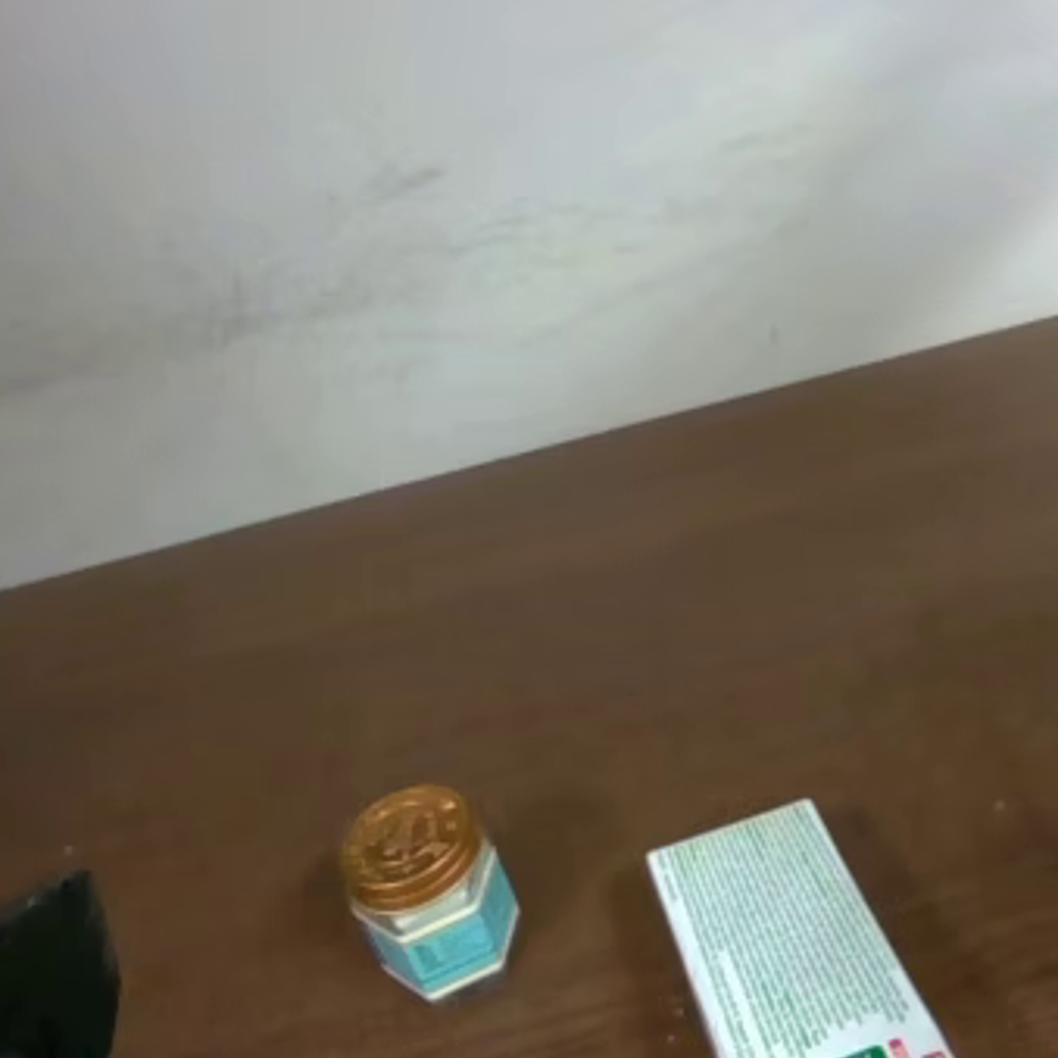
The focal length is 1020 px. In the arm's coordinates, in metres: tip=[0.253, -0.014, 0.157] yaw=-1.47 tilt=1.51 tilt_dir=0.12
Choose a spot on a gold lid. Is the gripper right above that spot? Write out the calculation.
Gold lid: pixel (429, 887)
Where the gripper would land: below the picture
Error right in the picture ≈ -0.079 m
Error up in the picture ≈ 0.129 m
Picture right, in the arm's axes = (cos(yaw), sin(yaw)) = (cos(-1.47), sin(-1.47)) = (0.101, -0.995)
Picture up, in the arm's axes = (-sin(yaw), cos(yaw)) = (0.995, 0.101)
Move = error right × picture right + error up × picture up = -0.079 × (0.101, -0.995) + 0.129 × (0.995, 0.101) = (0.120, 0.092) m
New position = tip + move = (0.253, -0.014) + (0.120, 0.092) = (0.373, 0.078) m
Distance to move = √(0.120² + 0.092²) = 0.151 m
Lined up (within 0.02 m)? 0.151 ≥ 0.02, so no
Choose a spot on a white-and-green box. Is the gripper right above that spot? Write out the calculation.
White-and-green box: pixel (813, 997)
Where the gripper would land: below the picture
Error right in the picture ≈ 0.017 m
Error up in the picture ≈ 0.088 m
Picture right, in the arm's axes = (cos(yaw), sin(yaw)) = (cos(-1.47), sin(-1.47)) = (0.101, -0.995)
Picture up, in the arm's axes = (-sin(yaw), cos(yaw)) = (0.995, 0.101)
Move = error right × picture right + error up × picture up = 0.017 × (0.101, -0.995) + 0.088 × (0.995, 0.101) = (0.089, -0.008) m
New position = tip + move = (0.253, -0.014) + (0.089, -0.008) = (0.342, -0.022) m
Distance to move = √(0.089² + (-0.008)²) = 0.089 m
Lined up (within 0.02 m)? 0.089 ≥ 0.02, so no
